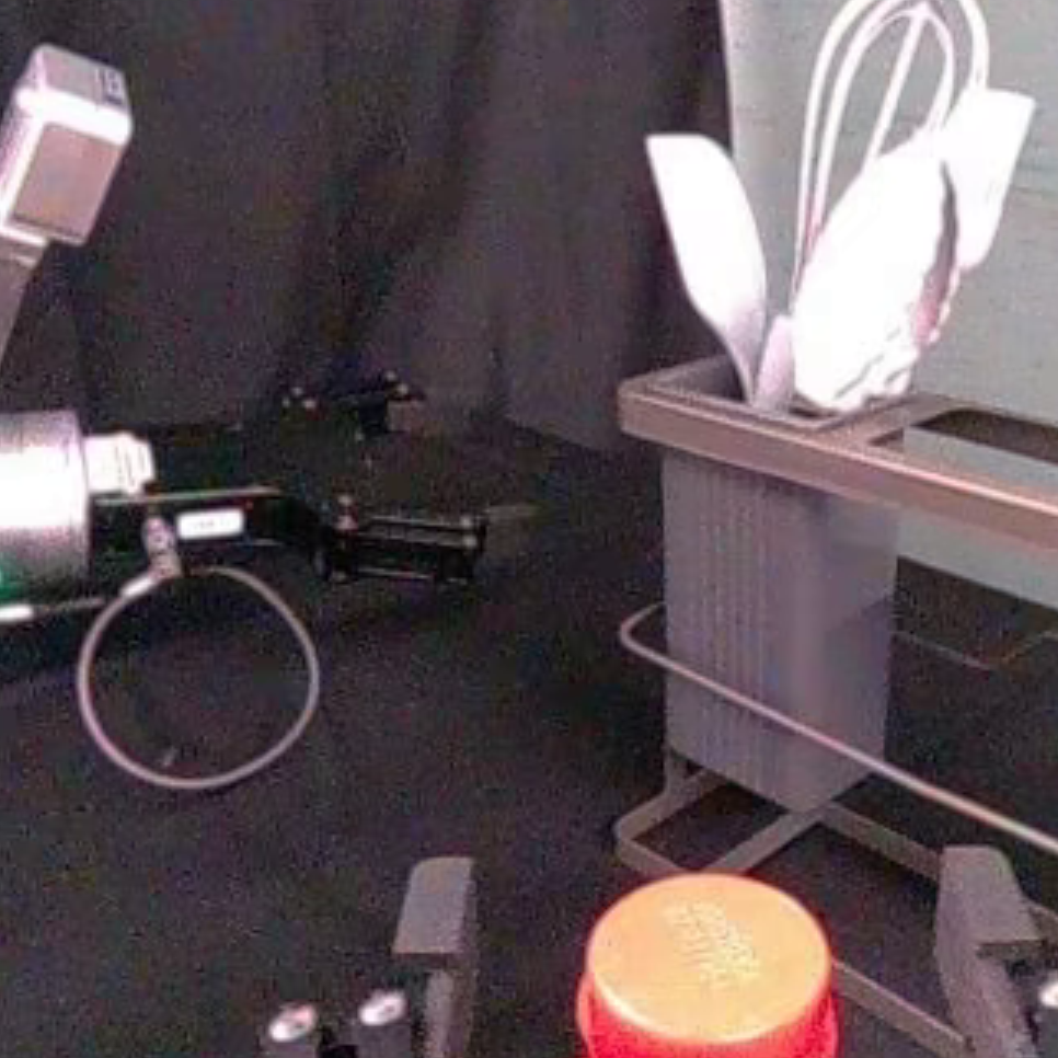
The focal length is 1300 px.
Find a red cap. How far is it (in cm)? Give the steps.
Position in the image: (704, 997)
Edge pixels: (579, 1025), (832, 1015)
Span in the image = sqrt((832 - 579)^2 + (1025 - 1015)^2) = 253 px
Actual span ≈ 3.0 cm
Distance = focal length * actual span / span in the image = 1300 * 3.0 / 253 = 15.4 cm
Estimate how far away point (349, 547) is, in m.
0.448
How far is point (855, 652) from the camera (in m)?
0.376
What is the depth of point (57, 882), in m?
0.427
